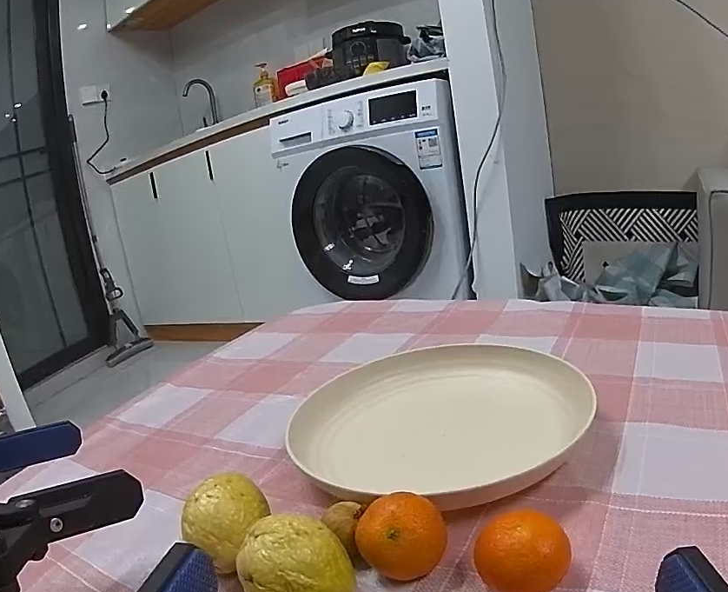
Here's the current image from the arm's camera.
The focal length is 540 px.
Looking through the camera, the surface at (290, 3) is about 2.2 metres away.
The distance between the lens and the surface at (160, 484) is 0.3 metres.
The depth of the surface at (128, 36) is 2.4 metres.
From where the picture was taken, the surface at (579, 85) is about 1.7 metres away.
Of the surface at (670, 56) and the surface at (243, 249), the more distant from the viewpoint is the surface at (243, 249).
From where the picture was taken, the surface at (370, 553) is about 0.2 metres away.
